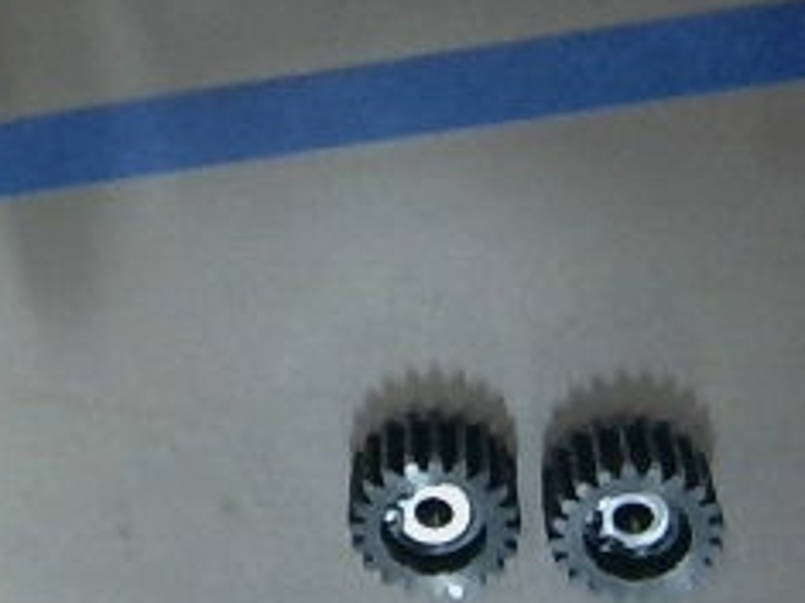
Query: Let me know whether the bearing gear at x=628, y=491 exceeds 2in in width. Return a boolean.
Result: false
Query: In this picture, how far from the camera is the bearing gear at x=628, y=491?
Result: about 7.6in
